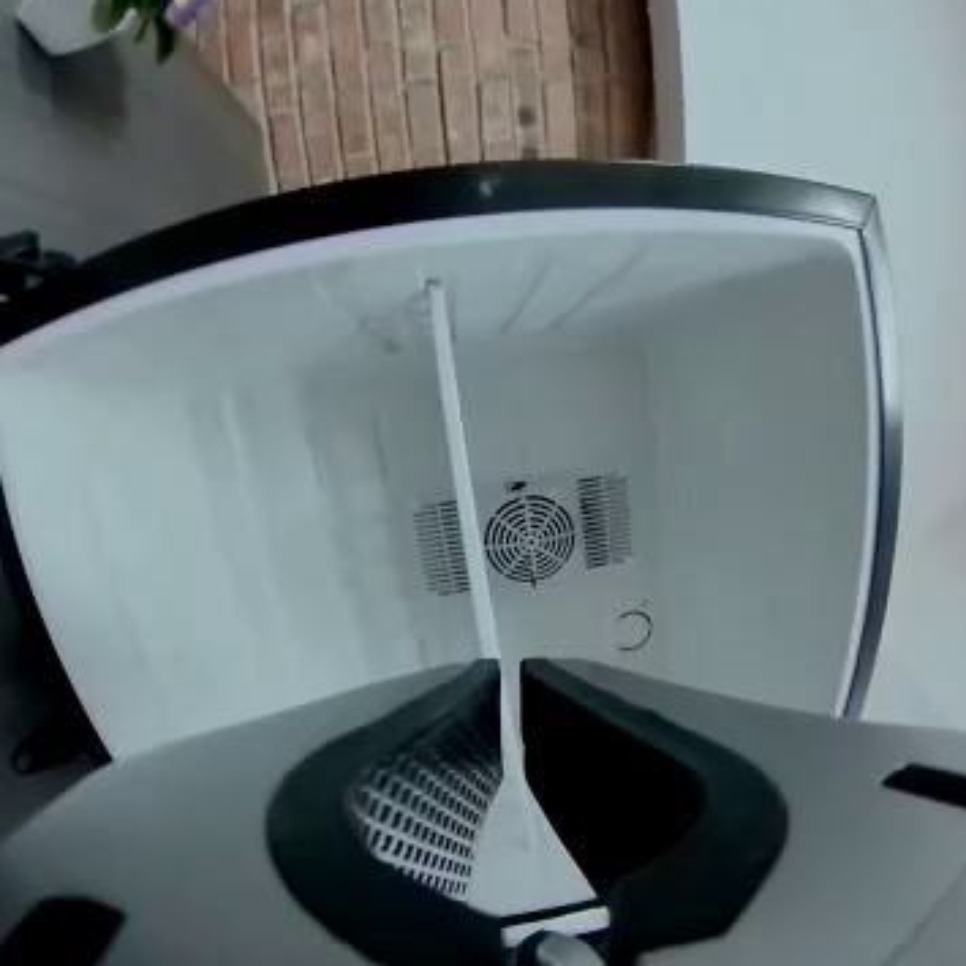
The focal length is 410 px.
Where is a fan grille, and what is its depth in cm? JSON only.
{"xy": [526, 540], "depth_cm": 35.4}
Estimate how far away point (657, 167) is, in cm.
12.8
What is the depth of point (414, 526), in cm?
34.7
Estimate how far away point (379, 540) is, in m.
0.34
